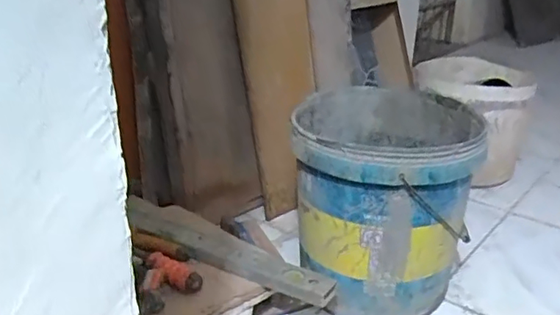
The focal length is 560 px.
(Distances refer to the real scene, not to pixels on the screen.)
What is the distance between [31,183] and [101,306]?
92mm

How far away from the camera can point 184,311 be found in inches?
29.90

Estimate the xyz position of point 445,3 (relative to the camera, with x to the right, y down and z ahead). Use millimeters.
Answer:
(708, -659, 2383)

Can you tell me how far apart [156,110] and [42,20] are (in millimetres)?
842

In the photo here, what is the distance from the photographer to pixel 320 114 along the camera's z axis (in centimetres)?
93.7

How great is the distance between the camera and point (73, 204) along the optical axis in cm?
28.6

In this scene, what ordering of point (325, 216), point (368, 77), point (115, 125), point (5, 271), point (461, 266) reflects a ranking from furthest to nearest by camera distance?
1. point (368, 77)
2. point (461, 266)
3. point (325, 216)
4. point (115, 125)
5. point (5, 271)

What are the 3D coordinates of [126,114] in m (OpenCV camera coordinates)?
(-0.290, -0.081, 1.068)

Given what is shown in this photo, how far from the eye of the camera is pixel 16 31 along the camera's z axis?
257 millimetres

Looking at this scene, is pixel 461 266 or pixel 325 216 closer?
pixel 325 216

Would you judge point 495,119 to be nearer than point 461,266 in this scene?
No

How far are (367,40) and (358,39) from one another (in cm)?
9.3

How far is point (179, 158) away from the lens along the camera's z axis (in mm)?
1200

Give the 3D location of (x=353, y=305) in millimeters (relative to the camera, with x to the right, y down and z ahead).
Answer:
(117, 236, 882)

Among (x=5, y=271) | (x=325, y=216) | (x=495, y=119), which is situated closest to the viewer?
(x=5, y=271)

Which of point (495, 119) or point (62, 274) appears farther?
point (495, 119)

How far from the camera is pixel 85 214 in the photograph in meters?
0.294

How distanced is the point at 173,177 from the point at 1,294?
0.959 meters

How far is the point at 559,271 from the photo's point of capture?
3.372ft

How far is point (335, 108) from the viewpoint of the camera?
947 mm

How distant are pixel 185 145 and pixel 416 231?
22.10 inches

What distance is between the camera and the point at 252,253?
2.853 ft

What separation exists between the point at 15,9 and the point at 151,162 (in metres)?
0.919
